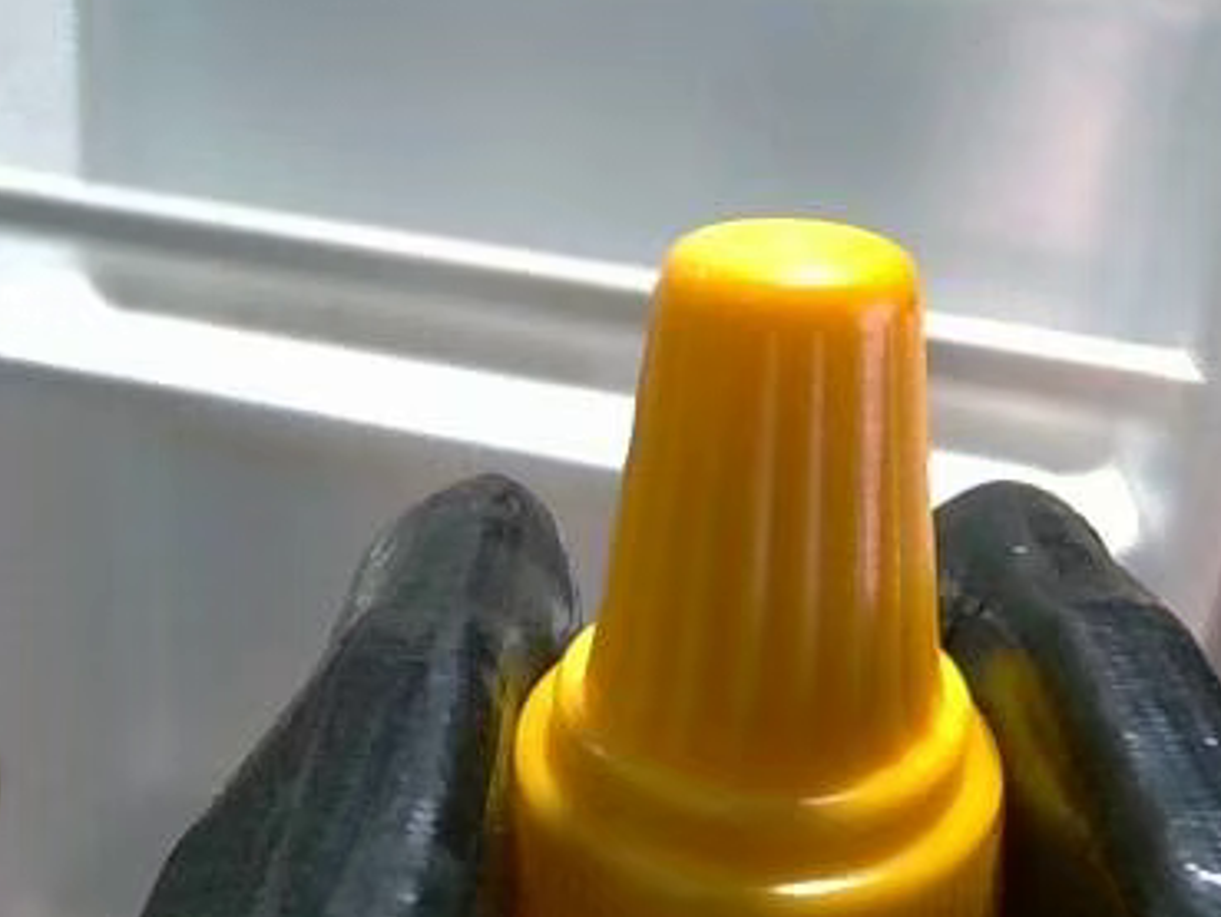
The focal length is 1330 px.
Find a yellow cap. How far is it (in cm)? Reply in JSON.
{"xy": [756, 822], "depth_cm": 6.6}
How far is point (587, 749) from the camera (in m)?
0.069
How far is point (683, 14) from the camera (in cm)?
34.5
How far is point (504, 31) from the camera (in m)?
0.359
